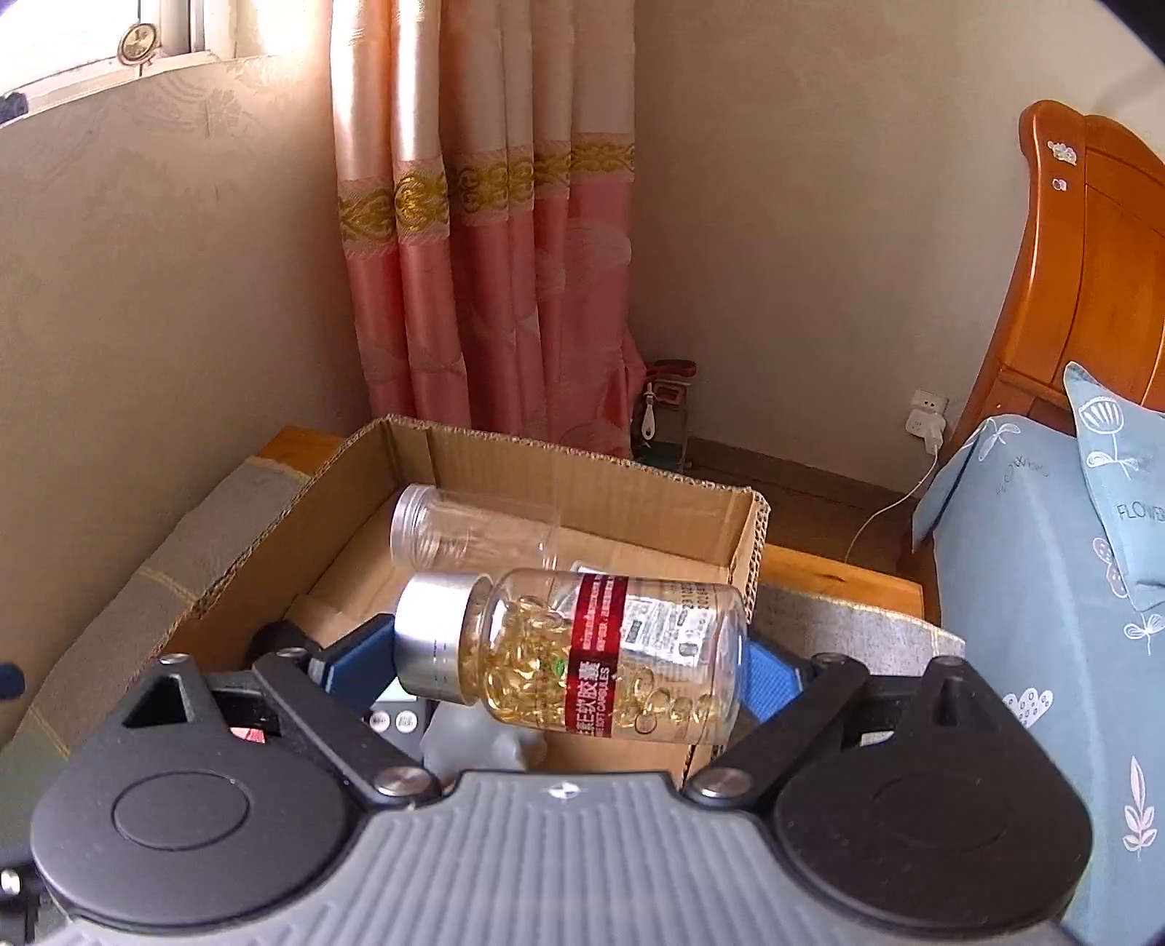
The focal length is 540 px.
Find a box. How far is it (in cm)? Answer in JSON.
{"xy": [583, 481], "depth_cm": 32.6}
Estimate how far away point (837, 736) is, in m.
0.070
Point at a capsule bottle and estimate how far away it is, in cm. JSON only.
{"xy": [583, 656], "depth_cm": 11.3}
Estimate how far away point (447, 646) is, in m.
0.119
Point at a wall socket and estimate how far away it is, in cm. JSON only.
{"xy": [925, 419], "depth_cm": 97.8}
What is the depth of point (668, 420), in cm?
106.2
